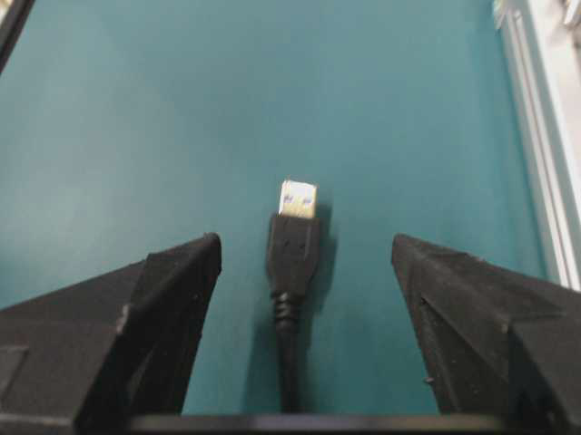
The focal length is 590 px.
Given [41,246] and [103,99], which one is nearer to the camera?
[41,246]

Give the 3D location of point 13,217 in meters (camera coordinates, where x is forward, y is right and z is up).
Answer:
(0.195, -0.090, 0.003)

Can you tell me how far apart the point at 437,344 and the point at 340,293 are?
57 mm

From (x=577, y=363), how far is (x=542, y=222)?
0.124m

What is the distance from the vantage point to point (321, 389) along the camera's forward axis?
166 mm

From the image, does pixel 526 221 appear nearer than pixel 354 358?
No

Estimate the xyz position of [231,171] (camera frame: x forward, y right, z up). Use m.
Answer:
(0.203, -0.019, 0.019)

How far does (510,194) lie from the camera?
19.6 centimetres

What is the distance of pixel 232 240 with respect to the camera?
18.9 centimetres

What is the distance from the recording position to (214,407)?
0.538 ft

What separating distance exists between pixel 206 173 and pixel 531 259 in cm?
10.9

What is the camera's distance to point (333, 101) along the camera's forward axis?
8.58 inches

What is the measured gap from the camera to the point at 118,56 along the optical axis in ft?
0.760

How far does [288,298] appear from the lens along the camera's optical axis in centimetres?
17.3

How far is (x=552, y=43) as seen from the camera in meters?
0.197

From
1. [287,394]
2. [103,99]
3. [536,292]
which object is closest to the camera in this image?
[536,292]

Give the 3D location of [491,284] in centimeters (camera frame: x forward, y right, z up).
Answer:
(10.0, 3.5, -1.0)

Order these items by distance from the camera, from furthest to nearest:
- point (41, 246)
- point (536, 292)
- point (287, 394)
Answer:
point (41, 246) → point (287, 394) → point (536, 292)

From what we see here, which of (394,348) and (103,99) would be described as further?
(103,99)

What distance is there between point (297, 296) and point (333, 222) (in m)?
0.031

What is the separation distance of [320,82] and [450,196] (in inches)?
2.61

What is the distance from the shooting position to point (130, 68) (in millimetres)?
228

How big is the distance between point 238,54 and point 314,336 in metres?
0.118
